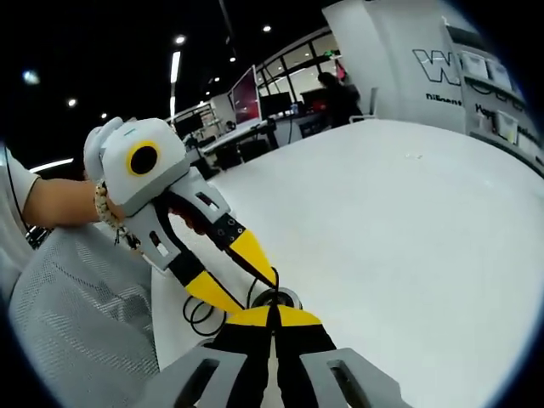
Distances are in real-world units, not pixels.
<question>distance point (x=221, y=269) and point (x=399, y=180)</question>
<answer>Around 303 mm, point to point.</answer>
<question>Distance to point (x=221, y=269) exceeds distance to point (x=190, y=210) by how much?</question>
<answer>Estimated 66 mm.</answer>
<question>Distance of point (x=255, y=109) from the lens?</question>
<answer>Approximately 572 mm.</answer>
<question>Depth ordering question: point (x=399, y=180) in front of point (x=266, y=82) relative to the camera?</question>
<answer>Yes</answer>
